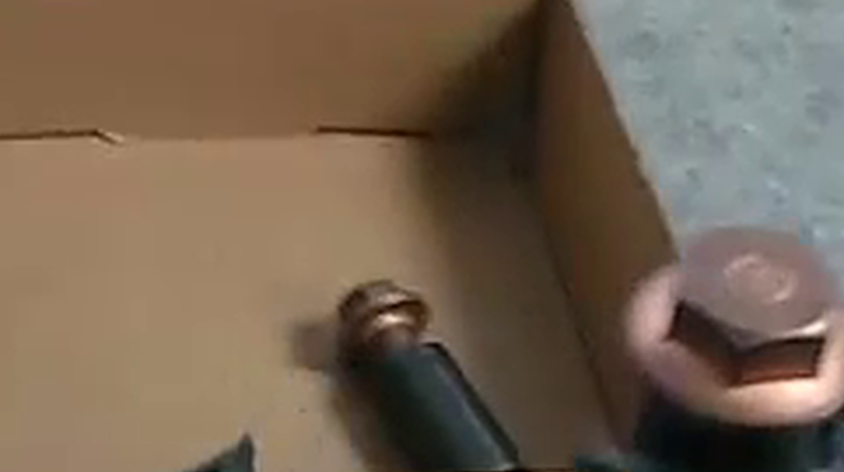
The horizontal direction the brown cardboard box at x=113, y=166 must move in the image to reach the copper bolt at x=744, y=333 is right.
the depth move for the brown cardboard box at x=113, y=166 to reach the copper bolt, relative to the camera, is closer
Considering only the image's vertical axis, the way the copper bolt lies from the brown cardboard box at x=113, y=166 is down.
